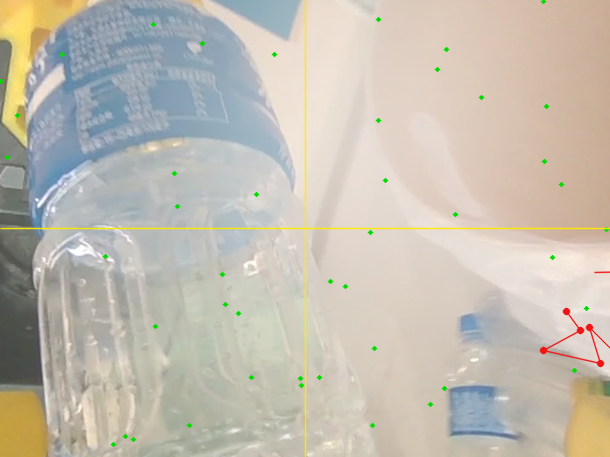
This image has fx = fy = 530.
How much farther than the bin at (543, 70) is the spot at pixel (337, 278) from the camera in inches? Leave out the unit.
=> 16.0
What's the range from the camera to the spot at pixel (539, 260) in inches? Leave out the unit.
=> 6.6
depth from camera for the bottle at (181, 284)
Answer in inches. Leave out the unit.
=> 3.6
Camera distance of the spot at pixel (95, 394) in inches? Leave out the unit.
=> 3.3
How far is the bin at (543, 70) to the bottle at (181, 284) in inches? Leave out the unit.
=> 13.0
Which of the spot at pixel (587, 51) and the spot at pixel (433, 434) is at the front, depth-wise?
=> spot at pixel (587, 51)
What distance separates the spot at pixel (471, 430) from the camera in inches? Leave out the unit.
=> 17.4
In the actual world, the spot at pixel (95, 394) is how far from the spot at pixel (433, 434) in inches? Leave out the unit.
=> 20.4
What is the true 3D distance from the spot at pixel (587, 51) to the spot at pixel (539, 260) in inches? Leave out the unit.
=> 10.0
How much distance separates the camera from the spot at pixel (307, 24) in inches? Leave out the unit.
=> 32.2
